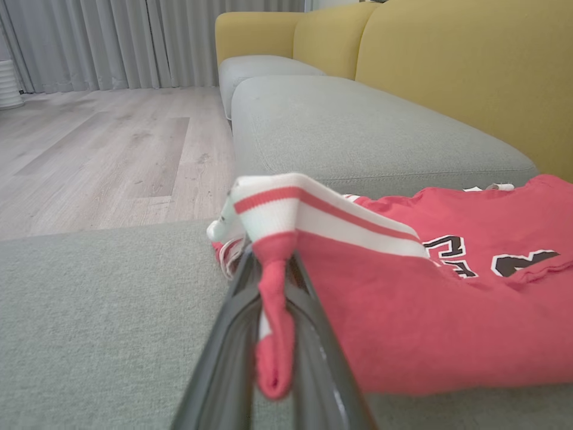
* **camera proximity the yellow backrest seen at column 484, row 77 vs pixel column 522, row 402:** pixel column 522, row 402
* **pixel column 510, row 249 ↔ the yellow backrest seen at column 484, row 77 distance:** 72.0 centimetres
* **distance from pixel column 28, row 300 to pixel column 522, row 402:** 30.2 centimetres
